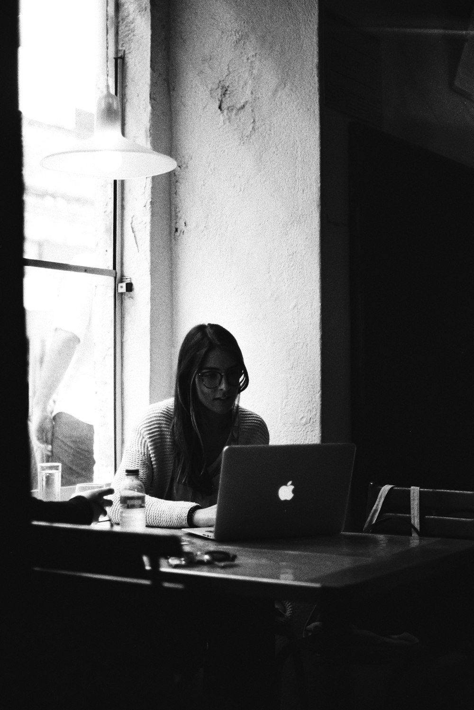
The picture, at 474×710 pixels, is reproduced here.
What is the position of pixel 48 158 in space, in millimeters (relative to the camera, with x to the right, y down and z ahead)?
(-652, -679, 2771)

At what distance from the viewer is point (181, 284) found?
3693mm

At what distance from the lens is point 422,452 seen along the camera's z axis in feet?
11.5

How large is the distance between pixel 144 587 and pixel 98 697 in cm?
24

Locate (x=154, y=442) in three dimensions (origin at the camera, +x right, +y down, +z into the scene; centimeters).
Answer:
(-30, 31, 287)

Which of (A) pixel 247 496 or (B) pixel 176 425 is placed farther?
(B) pixel 176 425

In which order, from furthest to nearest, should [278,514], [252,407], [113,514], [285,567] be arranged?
1. [252,407]
2. [113,514]
3. [278,514]
4. [285,567]

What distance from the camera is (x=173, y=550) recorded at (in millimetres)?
1536

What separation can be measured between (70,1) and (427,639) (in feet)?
9.84

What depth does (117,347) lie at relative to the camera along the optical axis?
145 inches

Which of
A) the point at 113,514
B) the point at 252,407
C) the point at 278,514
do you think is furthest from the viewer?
the point at 252,407

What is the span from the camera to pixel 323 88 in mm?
3189

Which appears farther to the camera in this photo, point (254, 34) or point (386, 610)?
point (254, 34)

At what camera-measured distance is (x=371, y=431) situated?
329cm

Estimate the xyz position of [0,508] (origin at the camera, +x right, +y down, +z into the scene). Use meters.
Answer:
(-0.37, 0.24, 1.26)

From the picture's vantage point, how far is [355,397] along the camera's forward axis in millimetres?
3271

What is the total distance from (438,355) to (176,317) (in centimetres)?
121

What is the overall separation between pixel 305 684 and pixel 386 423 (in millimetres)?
1192

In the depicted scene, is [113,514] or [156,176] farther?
[156,176]

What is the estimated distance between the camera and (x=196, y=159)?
3.63 metres

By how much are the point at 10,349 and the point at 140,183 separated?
2537 mm

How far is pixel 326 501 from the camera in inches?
92.7

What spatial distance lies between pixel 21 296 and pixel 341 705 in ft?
3.69
